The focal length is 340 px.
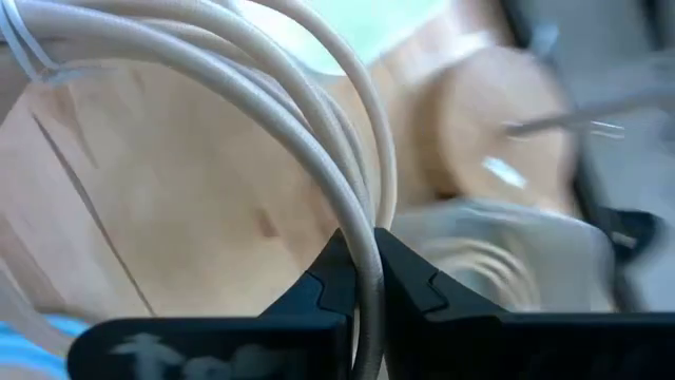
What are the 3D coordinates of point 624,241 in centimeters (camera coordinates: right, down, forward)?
(29.3, 5.2, 34.4)

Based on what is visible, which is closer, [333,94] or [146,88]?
[146,88]

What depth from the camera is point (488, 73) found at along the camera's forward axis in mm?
265

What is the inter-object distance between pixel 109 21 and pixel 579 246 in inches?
10.51

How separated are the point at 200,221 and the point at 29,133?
0.100 m

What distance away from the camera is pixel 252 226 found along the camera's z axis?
0.735 ft

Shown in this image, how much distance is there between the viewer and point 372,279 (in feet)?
0.267

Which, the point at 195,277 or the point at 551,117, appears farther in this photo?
the point at 551,117

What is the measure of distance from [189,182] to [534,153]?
0.863ft

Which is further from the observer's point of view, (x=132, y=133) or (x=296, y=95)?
(x=132, y=133)

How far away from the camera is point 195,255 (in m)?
0.210

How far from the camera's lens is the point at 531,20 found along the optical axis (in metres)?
0.310

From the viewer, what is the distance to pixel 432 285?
70 millimetres

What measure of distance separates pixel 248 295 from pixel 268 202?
6.1 cm

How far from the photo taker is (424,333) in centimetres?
6.2

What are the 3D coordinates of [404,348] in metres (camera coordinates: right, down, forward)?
(0.015, 0.034, 0.074)

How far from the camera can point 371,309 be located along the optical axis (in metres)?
0.081
